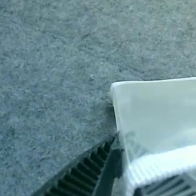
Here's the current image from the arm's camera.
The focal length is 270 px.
Depth of the spot at <0, 73> from the viewer? Answer in meters.
Approximately 0.36m.

How much distance lies between the spot at <97, 139> and the spot at <103, 76>, point to point? Answer in meters.
Just about 0.08m.

Find which of the spot at <192, 189> and the spot at <103, 76> lies farther from the camera.
My answer is the spot at <103, 76>.

